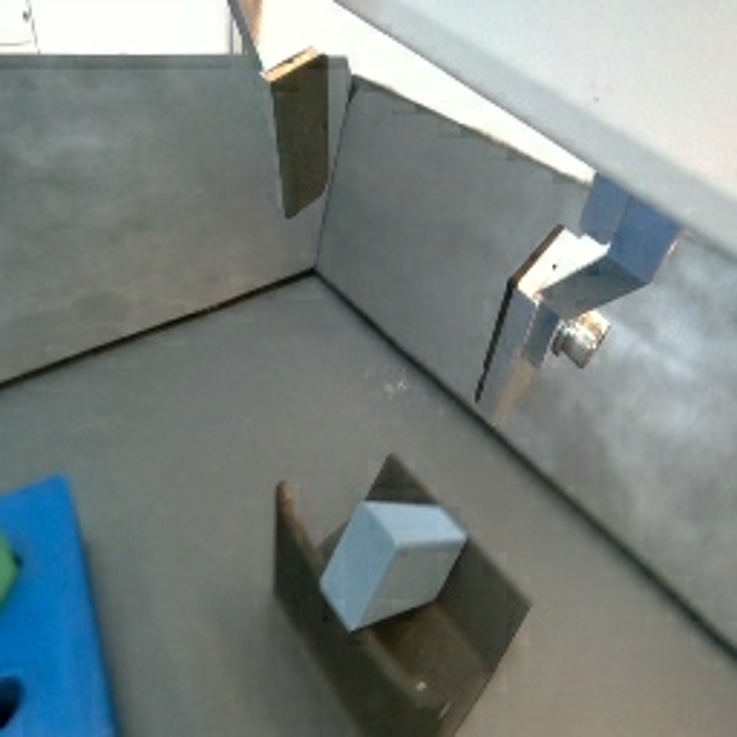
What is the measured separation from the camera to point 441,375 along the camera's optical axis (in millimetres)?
447

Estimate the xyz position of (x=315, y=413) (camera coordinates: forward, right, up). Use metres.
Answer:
(0.407, -0.040, -0.028)

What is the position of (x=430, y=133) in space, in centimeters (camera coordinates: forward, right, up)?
(53.6, 8.4, 21.3)

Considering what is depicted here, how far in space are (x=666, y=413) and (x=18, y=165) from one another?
0.564m

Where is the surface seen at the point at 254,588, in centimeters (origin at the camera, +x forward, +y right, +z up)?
(29.3, -6.8, -10.6)

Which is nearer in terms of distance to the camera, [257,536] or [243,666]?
[243,666]

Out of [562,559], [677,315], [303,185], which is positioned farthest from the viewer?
[677,315]

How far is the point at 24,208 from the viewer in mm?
386

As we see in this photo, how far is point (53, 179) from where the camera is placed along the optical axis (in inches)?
15.77

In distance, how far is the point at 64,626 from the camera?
21.2 cm

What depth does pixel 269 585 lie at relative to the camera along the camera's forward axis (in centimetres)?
29.5

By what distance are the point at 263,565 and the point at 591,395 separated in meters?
0.287

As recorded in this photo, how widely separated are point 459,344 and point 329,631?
0.266m

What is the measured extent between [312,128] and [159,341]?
13.23 inches

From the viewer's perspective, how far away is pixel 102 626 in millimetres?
263

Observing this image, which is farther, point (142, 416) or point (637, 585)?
point (142, 416)

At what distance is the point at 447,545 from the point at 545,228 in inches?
11.21

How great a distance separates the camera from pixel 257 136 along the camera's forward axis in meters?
0.525

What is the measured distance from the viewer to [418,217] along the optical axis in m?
0.509

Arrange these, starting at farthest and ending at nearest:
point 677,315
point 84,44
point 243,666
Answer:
point 84,44, point 677,315, point 243,666

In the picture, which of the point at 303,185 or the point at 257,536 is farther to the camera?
the point at 257,536

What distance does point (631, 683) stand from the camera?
28.6 centimetres

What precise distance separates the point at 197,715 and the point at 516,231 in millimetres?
406
